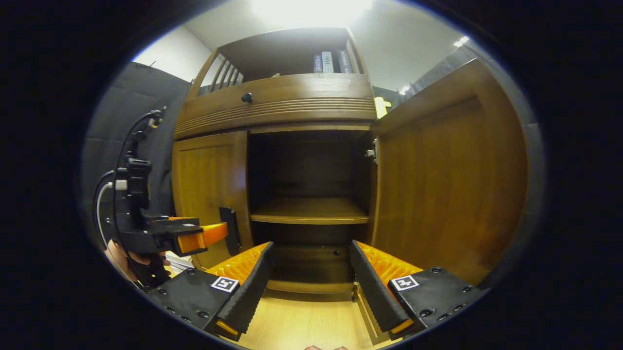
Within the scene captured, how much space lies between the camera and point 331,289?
14.64 inches

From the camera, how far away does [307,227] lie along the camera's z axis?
0.70m

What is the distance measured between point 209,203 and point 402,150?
42.4cm

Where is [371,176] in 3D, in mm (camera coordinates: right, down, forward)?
(127, -7, 321)

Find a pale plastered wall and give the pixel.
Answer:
(166, 53)

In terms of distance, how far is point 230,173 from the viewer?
12.43 inches

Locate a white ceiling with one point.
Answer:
(404, 39)

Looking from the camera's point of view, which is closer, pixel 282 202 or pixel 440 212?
pixel 440 212

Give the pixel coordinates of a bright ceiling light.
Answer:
(306, 8)

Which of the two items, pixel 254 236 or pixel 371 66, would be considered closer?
pixel 254 236

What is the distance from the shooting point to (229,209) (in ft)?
0.95

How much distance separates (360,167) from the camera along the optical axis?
44.3 cm

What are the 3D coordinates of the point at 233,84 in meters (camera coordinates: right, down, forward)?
(-0.394, -0.538, 0.570)

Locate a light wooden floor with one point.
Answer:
(302, 323)

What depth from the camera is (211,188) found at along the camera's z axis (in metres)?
0.32

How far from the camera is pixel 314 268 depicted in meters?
0.50

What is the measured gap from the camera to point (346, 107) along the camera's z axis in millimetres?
287

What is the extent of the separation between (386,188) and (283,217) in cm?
23.5

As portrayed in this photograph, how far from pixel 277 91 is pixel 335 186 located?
49.2 centimetres

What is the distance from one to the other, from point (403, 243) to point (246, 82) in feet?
1.64

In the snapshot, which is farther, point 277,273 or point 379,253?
point 277,273
